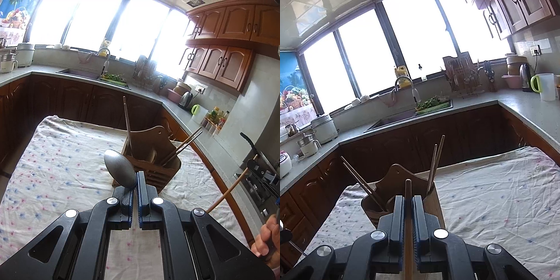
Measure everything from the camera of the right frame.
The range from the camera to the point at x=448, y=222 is 38.5 centimetres.
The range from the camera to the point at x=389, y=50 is 186.4 centimetres.
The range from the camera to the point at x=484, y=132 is 127.6 centimetres.
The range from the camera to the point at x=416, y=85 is 175.8 centimetres.
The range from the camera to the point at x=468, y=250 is 6.9 centimetres.
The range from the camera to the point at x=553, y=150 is 47.4 centimetres.
